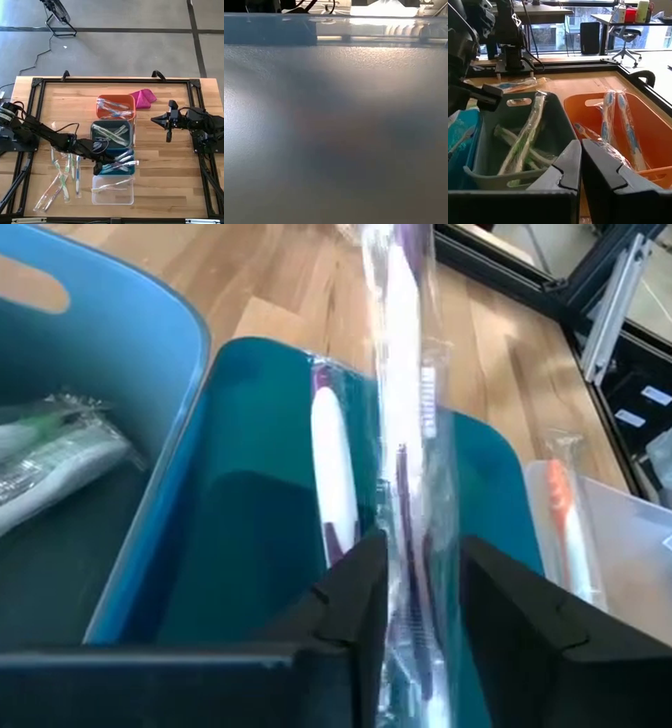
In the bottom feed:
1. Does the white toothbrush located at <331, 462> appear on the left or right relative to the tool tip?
left
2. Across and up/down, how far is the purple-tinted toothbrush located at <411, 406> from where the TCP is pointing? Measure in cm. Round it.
0 left, then 4 up
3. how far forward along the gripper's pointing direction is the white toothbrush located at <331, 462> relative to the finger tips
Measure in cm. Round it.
6
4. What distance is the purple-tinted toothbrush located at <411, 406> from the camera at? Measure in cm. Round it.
10
